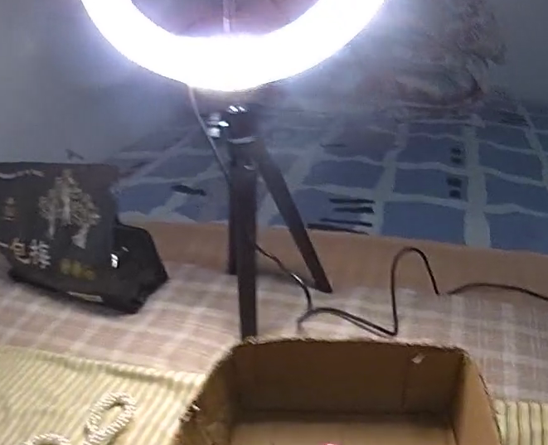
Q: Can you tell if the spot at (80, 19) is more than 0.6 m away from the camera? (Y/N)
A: Y.
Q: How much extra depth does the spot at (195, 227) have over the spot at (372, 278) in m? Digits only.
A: 0.138
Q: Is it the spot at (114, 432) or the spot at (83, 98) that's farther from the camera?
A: spot at (83, 98)
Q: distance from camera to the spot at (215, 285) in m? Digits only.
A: 0.526
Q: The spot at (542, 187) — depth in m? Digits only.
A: 0.782
